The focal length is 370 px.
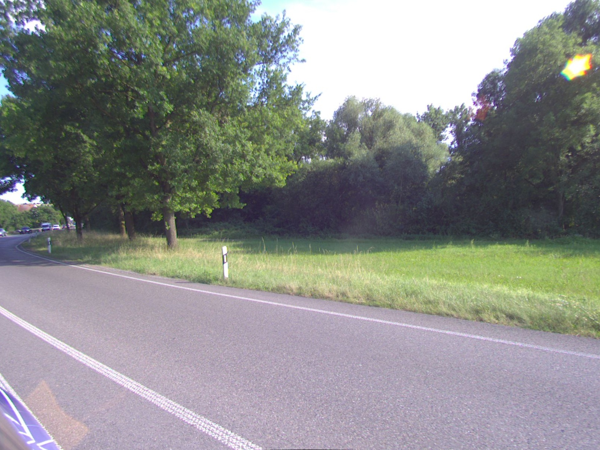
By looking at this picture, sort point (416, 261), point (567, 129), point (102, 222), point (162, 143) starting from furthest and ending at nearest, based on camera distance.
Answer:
point (102, 222), point (567, 129), point (416, 261), point (162, 143)

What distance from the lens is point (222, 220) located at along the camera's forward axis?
2226 inches

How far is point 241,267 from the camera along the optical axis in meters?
13.5

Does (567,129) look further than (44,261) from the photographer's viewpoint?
Yes

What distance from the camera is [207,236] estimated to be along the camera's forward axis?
45957 millimetres

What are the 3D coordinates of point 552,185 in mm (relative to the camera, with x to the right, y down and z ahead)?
(20483, -3137, 29761)

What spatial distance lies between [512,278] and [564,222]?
19199 millimetres

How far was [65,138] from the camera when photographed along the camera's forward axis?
22.1m

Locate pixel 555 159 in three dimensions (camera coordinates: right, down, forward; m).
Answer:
(18.30, -4.56, 26.21)

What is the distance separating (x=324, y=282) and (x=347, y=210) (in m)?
27.3

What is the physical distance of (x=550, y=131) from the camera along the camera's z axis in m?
24.5

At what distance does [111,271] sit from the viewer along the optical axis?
47.1ft

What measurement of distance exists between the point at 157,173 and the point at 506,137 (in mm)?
31139

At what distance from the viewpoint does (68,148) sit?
72.2 ft

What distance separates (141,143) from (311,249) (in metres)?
13.7

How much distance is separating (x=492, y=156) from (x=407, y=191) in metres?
7.41

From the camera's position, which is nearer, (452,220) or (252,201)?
(452,220)

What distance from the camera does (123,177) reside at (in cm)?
2285

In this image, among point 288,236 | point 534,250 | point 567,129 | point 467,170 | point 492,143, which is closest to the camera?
point 534,250

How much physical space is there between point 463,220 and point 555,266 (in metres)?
16.0

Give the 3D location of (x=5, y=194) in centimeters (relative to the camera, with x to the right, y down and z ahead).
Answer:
(-2747, -278, 3579)

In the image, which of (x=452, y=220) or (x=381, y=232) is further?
(x=381, y=232)

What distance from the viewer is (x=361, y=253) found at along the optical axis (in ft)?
78.2
